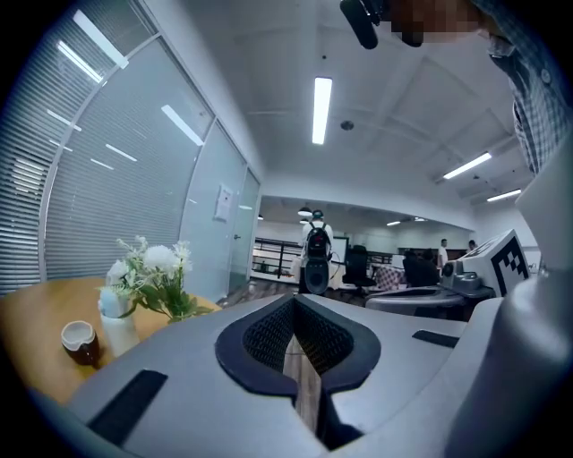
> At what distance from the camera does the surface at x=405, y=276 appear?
approx. 1.833 m
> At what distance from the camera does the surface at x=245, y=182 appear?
approx. 2.393 m
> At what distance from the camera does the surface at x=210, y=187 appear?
approx. 1.445 m
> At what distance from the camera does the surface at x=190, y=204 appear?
approx. 1.164 m
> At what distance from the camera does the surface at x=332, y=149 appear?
approx. 2.986 m
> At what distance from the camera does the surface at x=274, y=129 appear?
approx. 2.542 m
